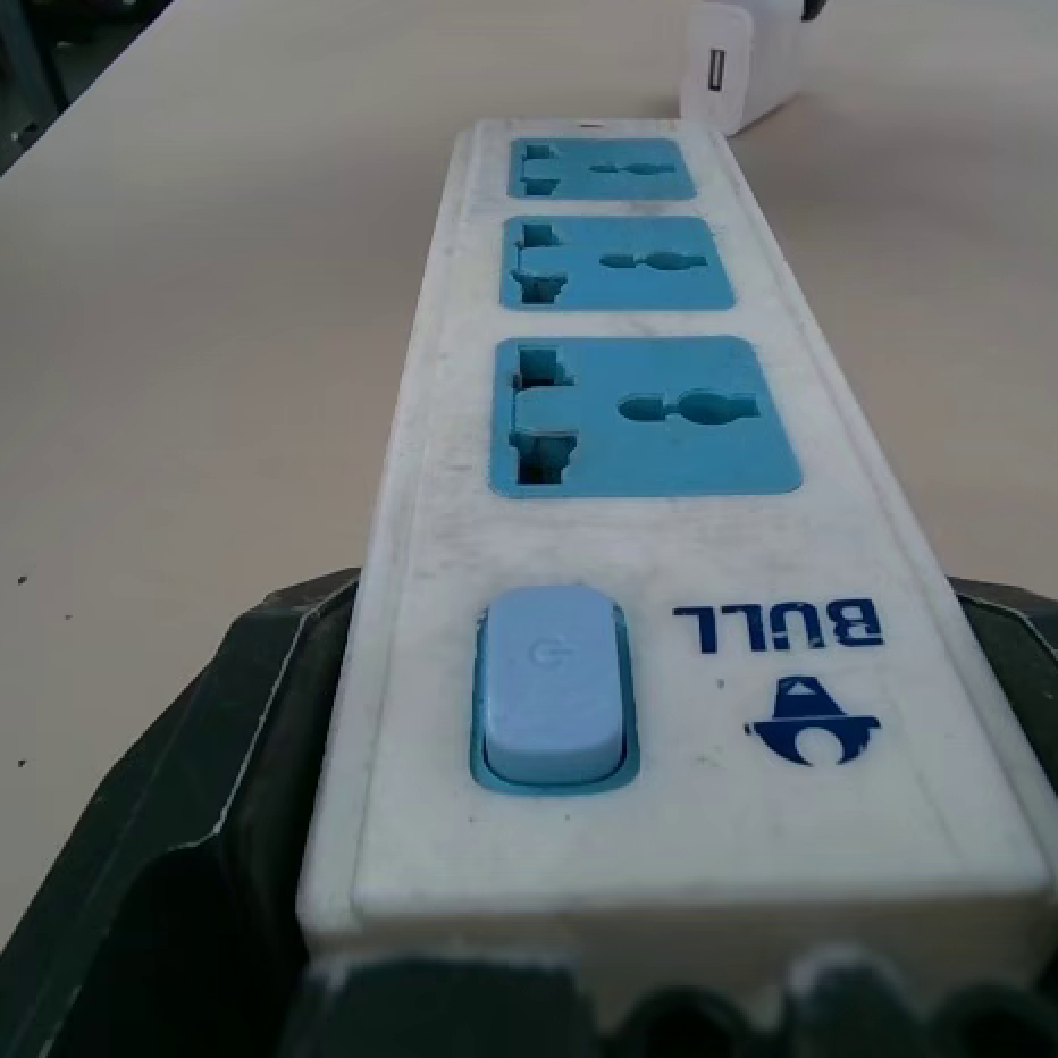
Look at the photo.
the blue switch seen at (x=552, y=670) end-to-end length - 0.016 m
